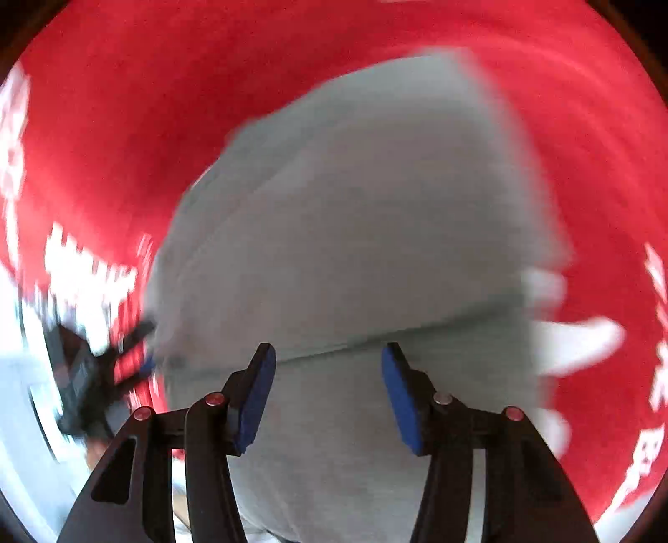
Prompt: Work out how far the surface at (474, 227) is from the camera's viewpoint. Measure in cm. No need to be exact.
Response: 11 centimeters

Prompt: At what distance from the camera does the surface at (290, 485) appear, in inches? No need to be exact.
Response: 6 inches

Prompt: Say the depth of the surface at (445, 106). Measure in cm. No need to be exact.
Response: 12 centimeters

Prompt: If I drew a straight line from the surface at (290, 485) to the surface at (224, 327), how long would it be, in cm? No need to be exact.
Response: 15 centimeters

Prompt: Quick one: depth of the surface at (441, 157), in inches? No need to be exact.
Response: 5 inches

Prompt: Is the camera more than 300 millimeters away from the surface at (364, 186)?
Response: no

